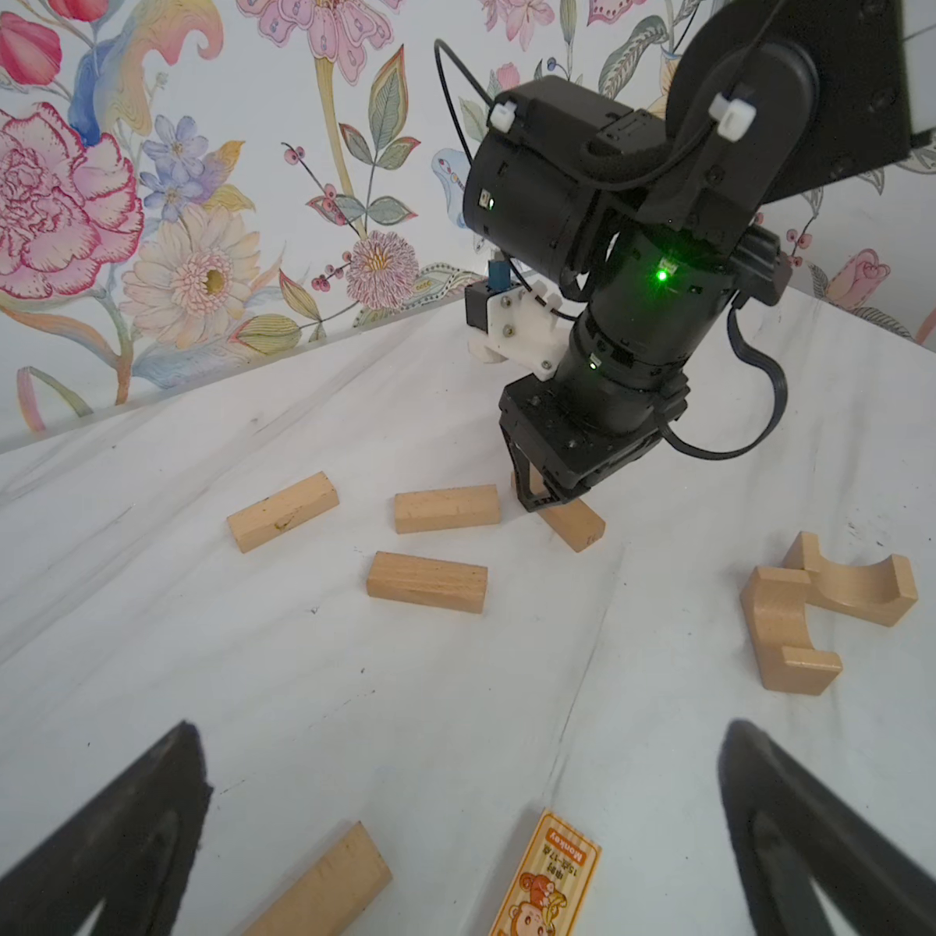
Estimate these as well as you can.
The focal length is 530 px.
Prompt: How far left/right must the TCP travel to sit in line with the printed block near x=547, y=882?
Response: 3.8 cm to the right

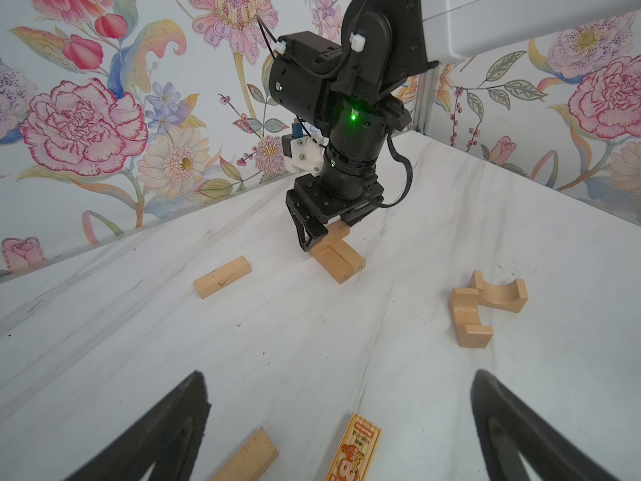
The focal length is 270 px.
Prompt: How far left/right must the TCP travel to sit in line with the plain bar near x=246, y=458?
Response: 8.0 cm to the left

